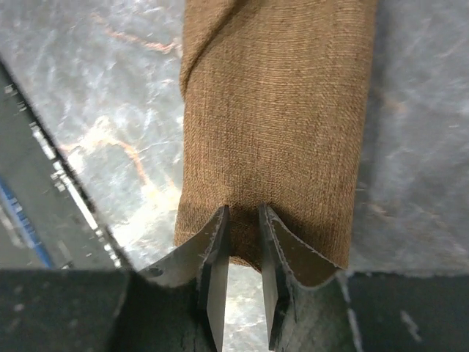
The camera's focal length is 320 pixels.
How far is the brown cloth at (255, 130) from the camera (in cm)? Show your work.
Actual size: about 8.2 cm
Edges: (184, 125), (361, 138)
Size in the image = sqrt((361 - 184)^2 + (138 - 125)^2) = 177 px
Distance = focal length * actual size / size in the image = 320 * 8.2 / 177 = 14.8 cm
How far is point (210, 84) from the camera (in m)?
0.145
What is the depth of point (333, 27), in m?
0.127
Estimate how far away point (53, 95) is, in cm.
20.6
